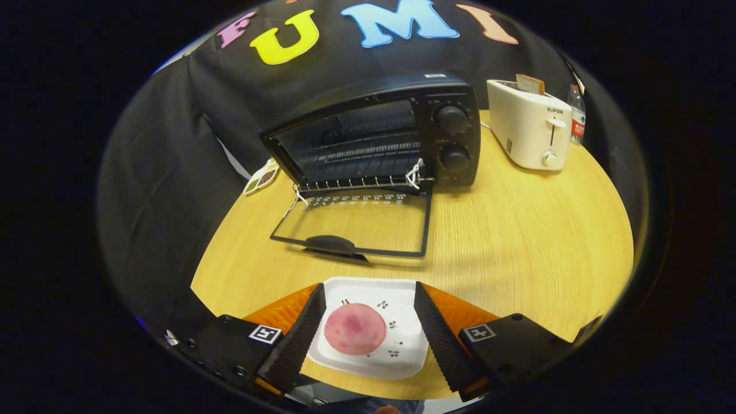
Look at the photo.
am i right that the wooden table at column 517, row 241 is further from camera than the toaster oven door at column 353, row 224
Nope.

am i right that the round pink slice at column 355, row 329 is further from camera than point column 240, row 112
Nope.

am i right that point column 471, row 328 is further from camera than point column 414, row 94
Nope.

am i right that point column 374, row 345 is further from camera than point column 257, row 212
Nope.

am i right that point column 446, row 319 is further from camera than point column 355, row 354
Nope.

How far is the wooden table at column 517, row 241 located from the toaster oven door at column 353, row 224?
25.3 cm.

